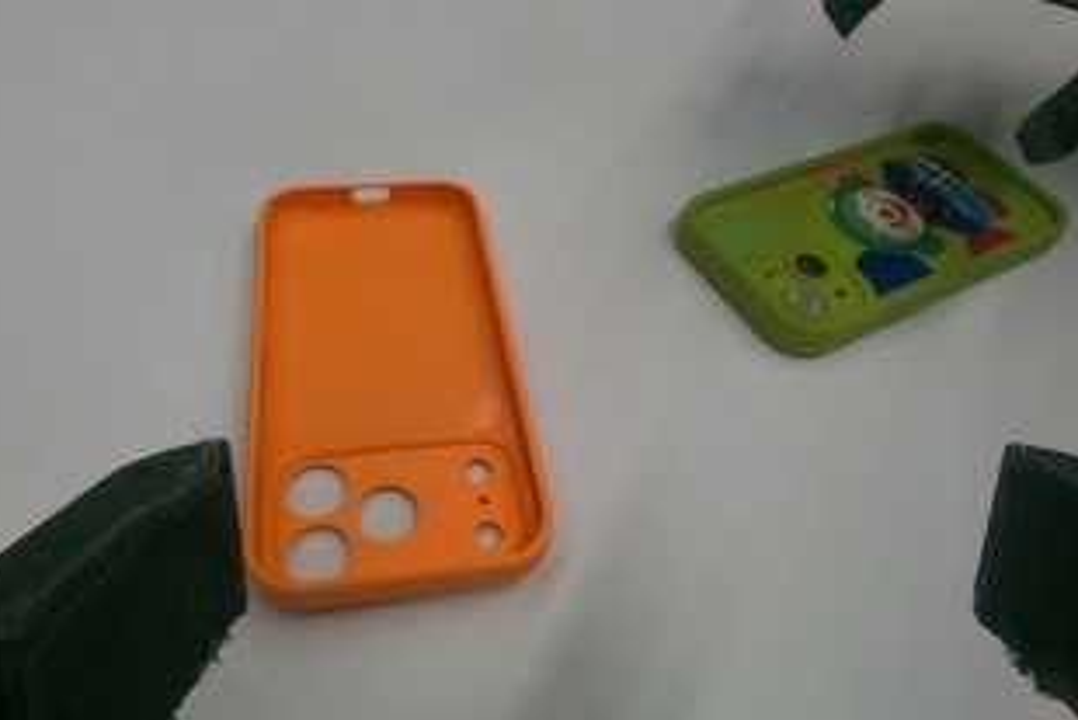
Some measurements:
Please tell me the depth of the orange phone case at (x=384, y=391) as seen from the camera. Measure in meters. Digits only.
0.225
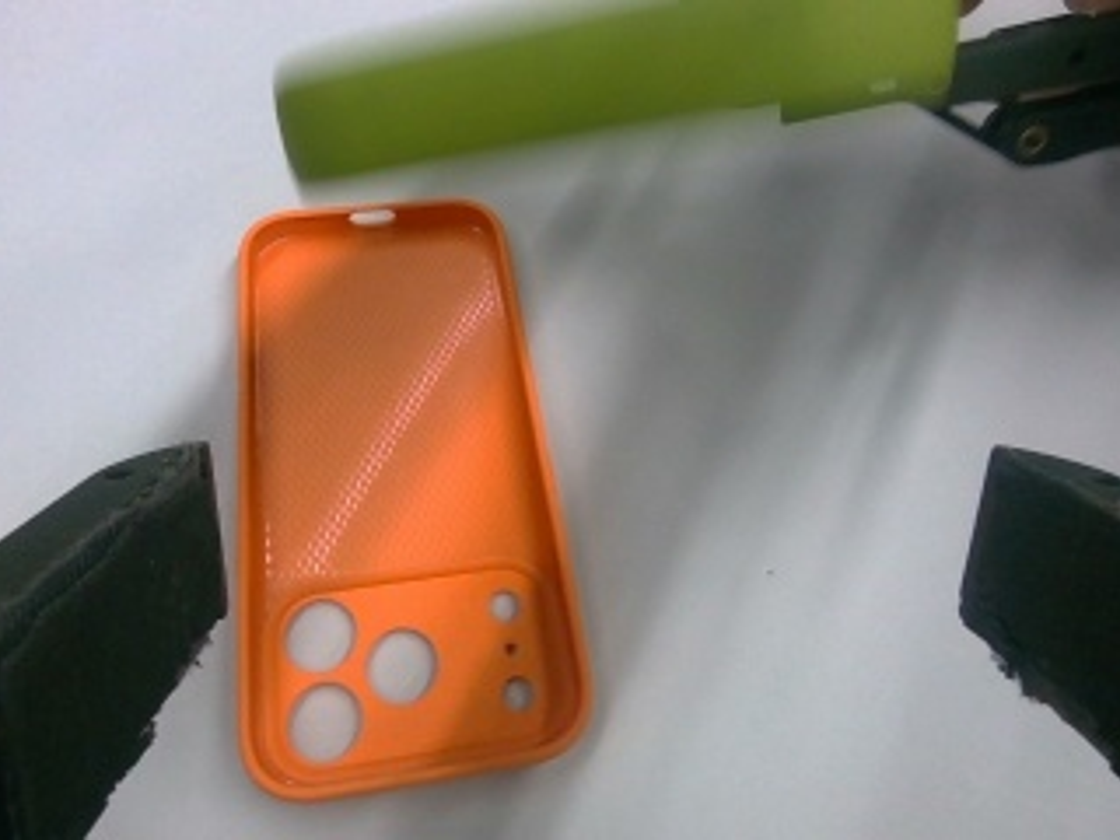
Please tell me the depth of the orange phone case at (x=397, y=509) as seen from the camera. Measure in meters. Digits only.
0.193
